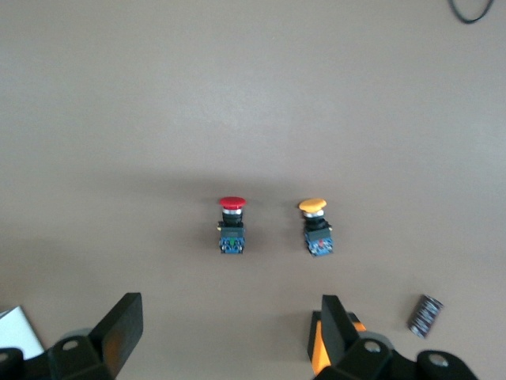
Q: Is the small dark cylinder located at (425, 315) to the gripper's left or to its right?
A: Right.
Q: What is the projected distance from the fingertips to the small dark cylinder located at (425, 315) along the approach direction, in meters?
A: 0.300 meters.
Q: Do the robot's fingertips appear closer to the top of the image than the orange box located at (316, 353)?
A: Yes.
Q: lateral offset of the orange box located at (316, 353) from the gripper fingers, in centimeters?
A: 10.6 centimeters to the right.
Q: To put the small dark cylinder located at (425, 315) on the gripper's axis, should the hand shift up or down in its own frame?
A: Down.
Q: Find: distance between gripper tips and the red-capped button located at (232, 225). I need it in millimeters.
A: 277 millimeters.
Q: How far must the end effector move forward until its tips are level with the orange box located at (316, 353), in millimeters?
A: 268 millimeters.
